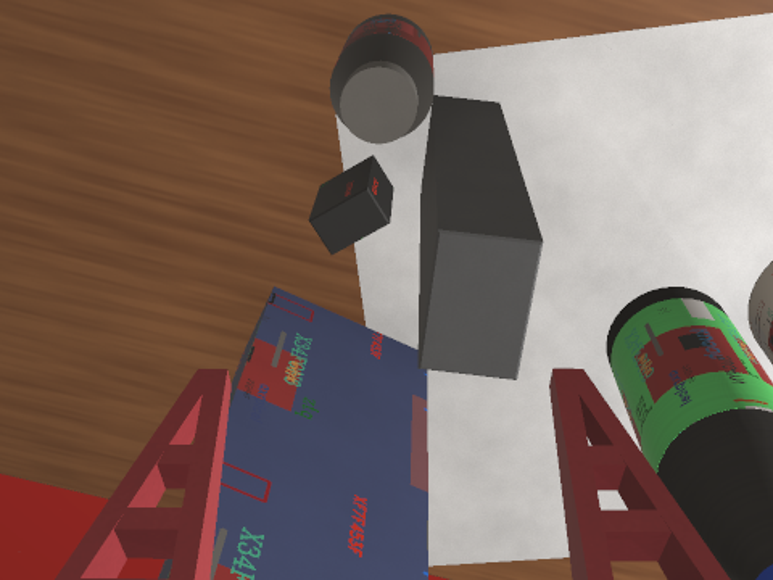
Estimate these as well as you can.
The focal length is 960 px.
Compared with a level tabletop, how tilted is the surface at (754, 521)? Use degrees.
65°
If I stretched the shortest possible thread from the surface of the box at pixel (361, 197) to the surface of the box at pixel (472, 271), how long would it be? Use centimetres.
1.4 cm
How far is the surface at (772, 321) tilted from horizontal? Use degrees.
90°
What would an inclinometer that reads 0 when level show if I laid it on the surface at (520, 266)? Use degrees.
0°
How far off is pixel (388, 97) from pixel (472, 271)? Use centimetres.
10.4 cm
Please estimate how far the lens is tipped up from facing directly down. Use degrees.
24°
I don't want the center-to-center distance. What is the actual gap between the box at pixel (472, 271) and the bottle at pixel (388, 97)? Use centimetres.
0.6 cm
